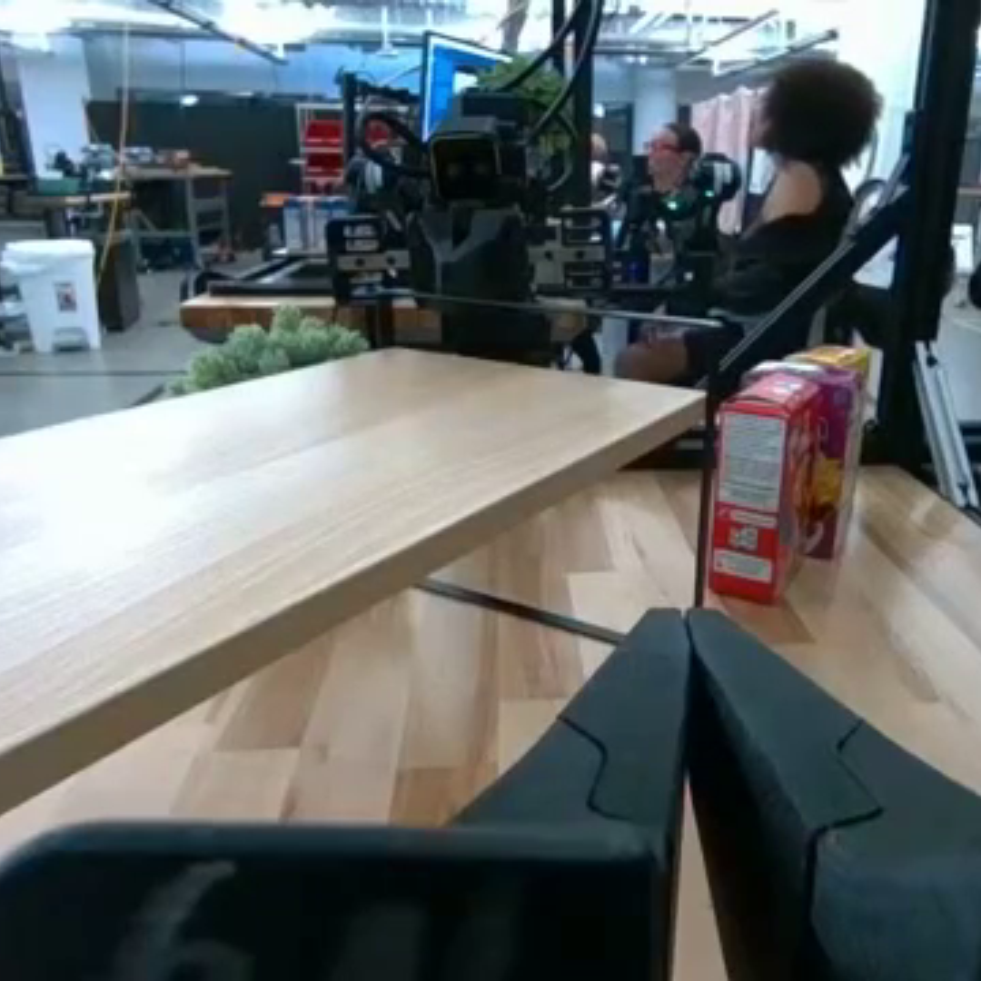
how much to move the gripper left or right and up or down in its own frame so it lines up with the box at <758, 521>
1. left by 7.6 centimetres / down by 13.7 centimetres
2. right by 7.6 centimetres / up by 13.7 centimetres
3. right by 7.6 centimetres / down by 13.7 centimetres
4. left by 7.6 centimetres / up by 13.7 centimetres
3.
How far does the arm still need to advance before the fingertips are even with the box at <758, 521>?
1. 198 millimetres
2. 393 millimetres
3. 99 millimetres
2.
